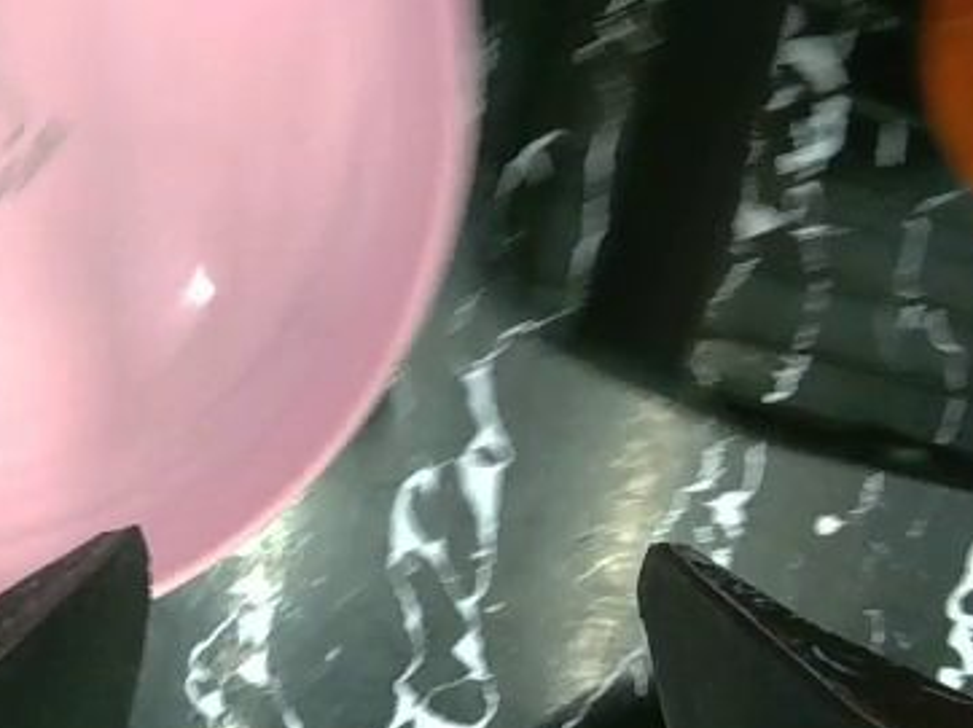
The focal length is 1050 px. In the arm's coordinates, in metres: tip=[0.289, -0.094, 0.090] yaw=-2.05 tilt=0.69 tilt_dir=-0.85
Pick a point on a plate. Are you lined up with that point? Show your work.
Plate: pixel (14, 122)
Going straight down, the gripper lands at: (324, 475)
Error right in the image ≈ -0.052 m
Error up in the image ≈ 0.064 m
Image right, in the arm's axes = (cos(yaw), sin(yaw)) = (cos(-2.05), sin(-2.05)) = (-0.461, -0.887)
Image up, in the arm's axes = (-sin(yaw), cos(yaw)) = (0.887, -0.461)
Move = error right · image right + error up · image up = -0.052 · (-0.461, -0.887) + 0.064 · (0.887, -0.461) = (0.081, 0.017) m
Goal = tip + move = (0.289, -0.094) + (0.081, 0.017) = (0.370, -0.077) m
Distance to move = √(0.081² + 0.017²) = 0.083 m
Lined up (within 0.02 m)? 0.083 ≥ 0.02, so no
